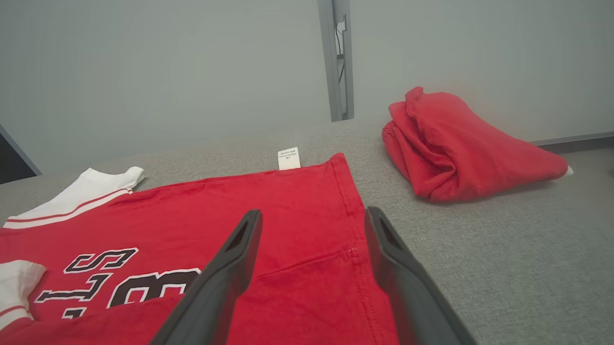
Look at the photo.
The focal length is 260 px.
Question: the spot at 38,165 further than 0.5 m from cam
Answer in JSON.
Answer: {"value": true}

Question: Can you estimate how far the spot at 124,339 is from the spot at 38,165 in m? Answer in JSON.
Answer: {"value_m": 0.932}

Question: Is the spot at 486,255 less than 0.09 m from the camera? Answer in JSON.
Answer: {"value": false}

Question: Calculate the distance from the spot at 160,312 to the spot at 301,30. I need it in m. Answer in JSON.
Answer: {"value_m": 0.645}

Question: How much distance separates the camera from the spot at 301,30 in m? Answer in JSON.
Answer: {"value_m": 0.636}

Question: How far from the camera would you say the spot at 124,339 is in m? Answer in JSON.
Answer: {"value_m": 0.168}

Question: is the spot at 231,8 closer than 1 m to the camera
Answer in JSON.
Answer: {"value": true}

